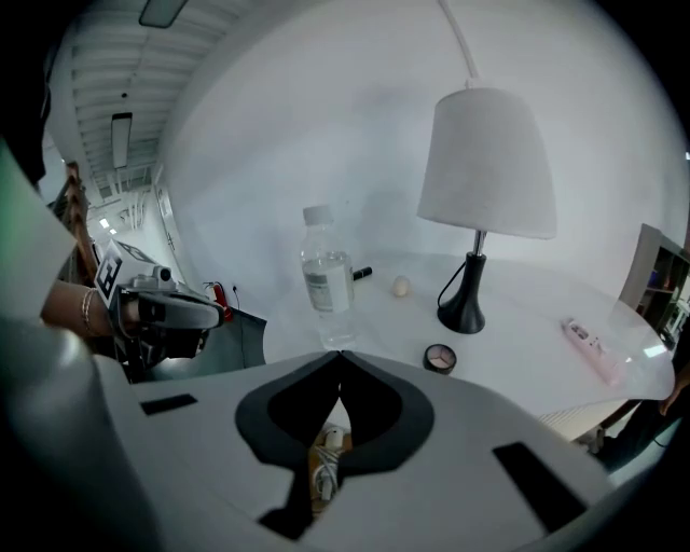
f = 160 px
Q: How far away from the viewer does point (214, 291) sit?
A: 58.1in
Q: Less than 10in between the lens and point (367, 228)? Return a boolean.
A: False
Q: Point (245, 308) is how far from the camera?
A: 59.2in
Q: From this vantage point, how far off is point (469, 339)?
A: 9.5in
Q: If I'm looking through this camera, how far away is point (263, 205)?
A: 33.3in
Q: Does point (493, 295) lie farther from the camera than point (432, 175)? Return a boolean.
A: True
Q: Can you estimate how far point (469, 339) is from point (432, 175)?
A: 11.0in
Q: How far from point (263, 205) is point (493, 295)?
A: 42.8in
